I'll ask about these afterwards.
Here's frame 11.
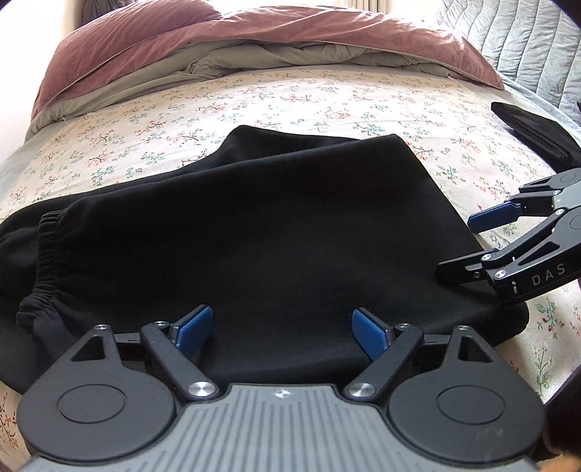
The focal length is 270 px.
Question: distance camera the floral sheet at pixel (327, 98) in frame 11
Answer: around 44 centimeters

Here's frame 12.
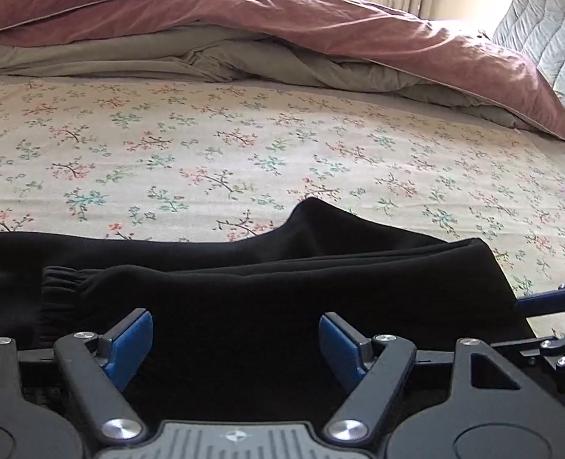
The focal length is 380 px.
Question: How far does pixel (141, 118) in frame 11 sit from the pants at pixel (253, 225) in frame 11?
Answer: around 43 centimeters

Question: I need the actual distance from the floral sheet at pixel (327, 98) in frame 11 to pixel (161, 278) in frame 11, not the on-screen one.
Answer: around 43 centimeters

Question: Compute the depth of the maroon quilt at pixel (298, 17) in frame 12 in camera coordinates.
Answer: around 72 centimeters

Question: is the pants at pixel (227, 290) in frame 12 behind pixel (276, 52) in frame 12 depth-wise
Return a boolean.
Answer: false

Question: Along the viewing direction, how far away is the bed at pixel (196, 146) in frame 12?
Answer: around 47 centimeters

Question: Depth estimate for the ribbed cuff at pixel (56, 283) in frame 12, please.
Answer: around 18 centimeters

